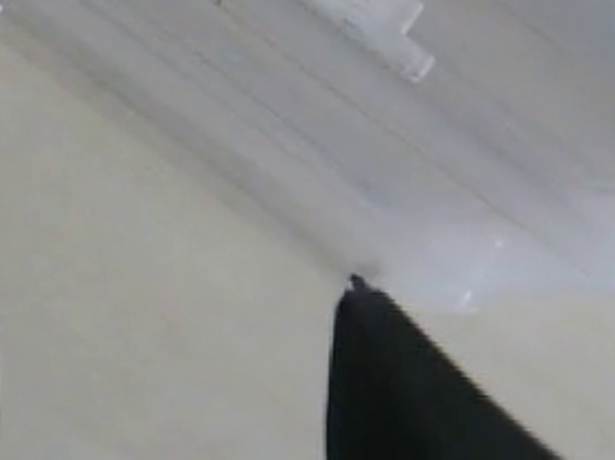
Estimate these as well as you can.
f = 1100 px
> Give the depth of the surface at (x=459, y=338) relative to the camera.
Somewhere near 40.0 cm.
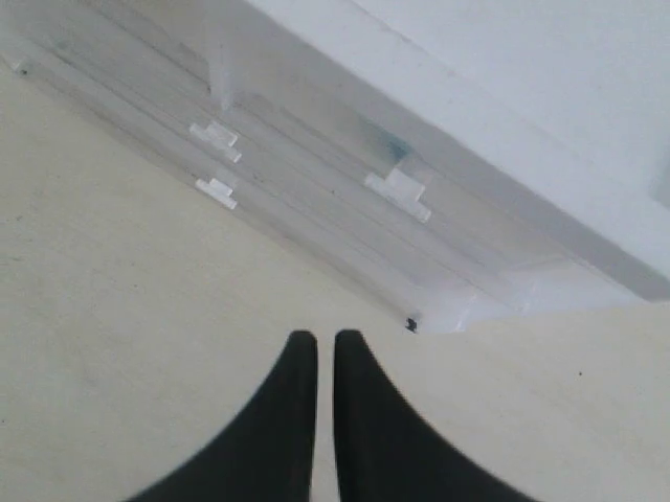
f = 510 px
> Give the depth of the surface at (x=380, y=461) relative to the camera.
Somewhere near 6.8 cm.
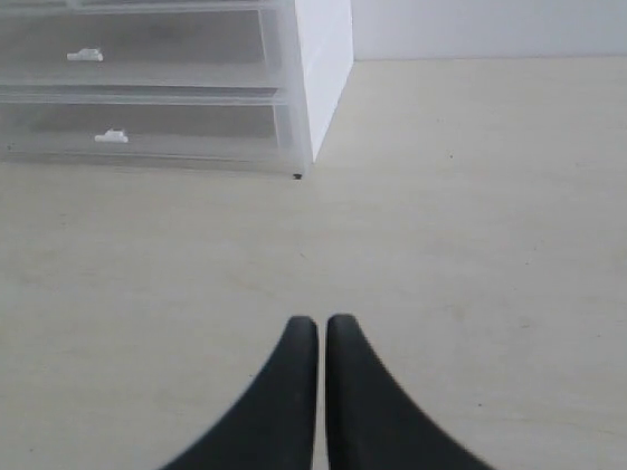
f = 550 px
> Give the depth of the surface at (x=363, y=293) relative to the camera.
Somewhere near 36.4 cm.
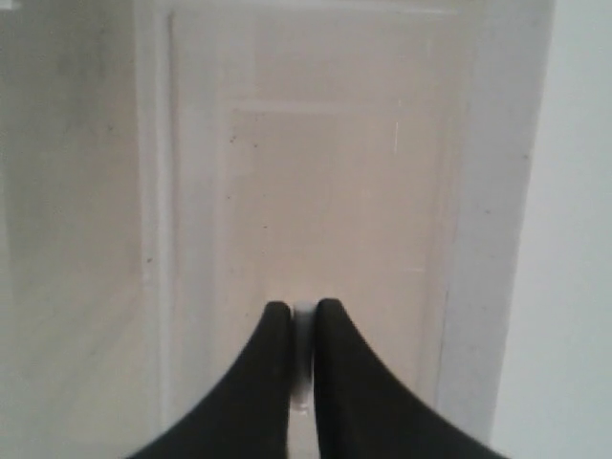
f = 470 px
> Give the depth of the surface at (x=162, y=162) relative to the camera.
Somewhere near 12.2 cm.
